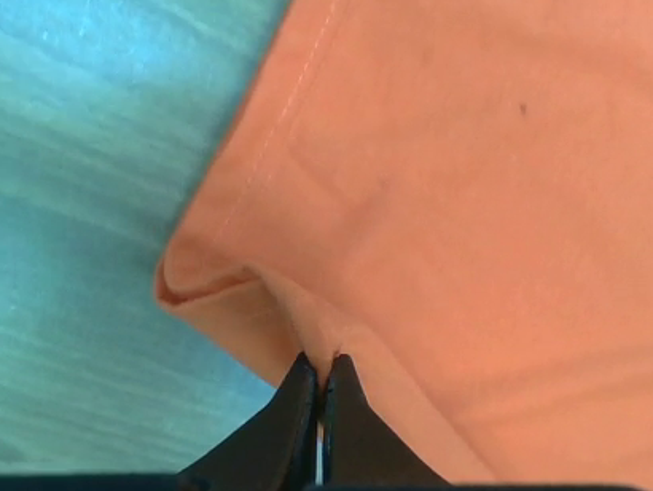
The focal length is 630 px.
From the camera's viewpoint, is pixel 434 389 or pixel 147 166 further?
pixel 434 389

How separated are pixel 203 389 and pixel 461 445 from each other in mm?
106

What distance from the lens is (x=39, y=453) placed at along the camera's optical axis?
20.4 cm

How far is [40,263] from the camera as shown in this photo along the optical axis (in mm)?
194

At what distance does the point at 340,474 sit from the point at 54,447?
0.529 feet

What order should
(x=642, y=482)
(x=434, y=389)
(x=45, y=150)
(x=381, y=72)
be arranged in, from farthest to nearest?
(x=642, y=482) > (x=434, y=389) > (x=381, y=72) > (x=45, y=150)

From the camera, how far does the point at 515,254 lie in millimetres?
236

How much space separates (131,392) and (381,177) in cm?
11.1

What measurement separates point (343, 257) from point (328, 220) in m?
0.01

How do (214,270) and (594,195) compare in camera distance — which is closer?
(214,270)

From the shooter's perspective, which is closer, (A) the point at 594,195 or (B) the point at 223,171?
(B) the point at 223,171

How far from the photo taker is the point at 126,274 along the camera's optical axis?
7.90 inches

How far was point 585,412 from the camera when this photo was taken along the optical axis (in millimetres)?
260

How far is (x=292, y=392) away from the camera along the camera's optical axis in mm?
115

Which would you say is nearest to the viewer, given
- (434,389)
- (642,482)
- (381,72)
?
(381,72)

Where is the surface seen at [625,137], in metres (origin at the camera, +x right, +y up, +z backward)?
(0.115, 0.041, -0.238)

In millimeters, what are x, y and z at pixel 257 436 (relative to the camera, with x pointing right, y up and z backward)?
(-11, -29, -94)

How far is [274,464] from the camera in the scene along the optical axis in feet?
0.27

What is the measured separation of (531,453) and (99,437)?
173 mm

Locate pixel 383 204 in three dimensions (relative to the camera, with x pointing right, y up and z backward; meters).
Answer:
(0.020, 0.014, -0.218)

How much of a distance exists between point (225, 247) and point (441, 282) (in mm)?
80

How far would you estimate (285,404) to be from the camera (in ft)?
0.36

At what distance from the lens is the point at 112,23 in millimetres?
187
